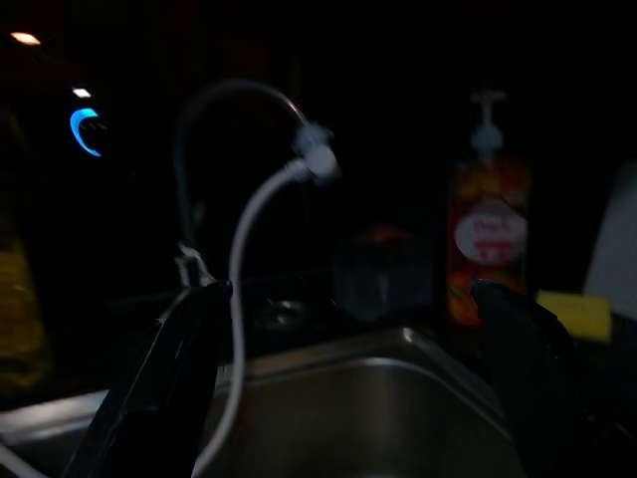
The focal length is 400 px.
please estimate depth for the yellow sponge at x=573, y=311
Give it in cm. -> 43.8 centimeters
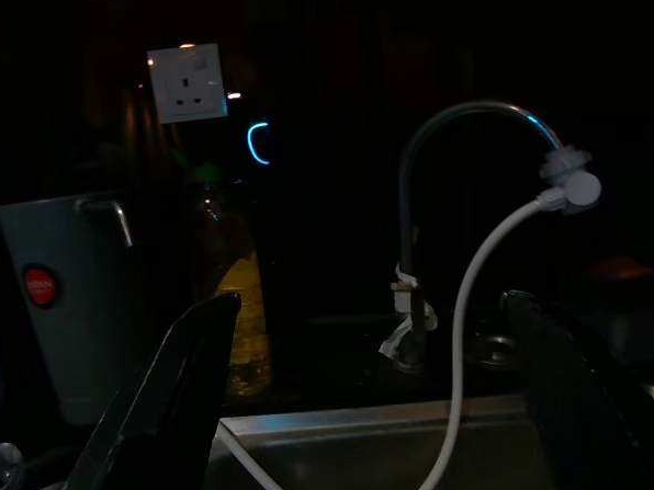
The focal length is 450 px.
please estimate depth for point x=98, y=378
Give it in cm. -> 45.6 centimeters
